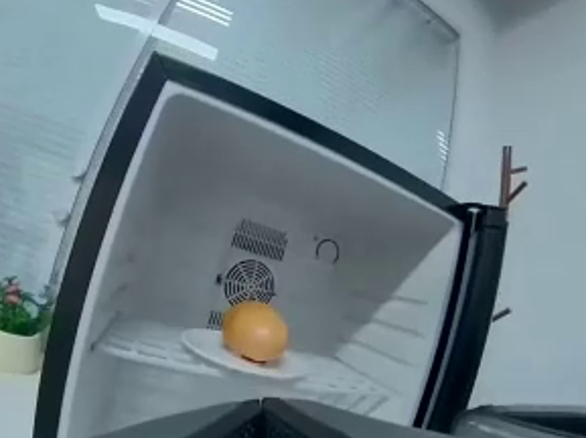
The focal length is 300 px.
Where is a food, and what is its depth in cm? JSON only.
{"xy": [256, 331], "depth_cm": 31.8}
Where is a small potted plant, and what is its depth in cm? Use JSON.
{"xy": [17, 313], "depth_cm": 48.2}
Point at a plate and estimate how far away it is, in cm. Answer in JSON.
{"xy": [286, 372], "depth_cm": 32.6}
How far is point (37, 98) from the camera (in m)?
0.590
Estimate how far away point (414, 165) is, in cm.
98.4
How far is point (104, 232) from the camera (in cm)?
21.4
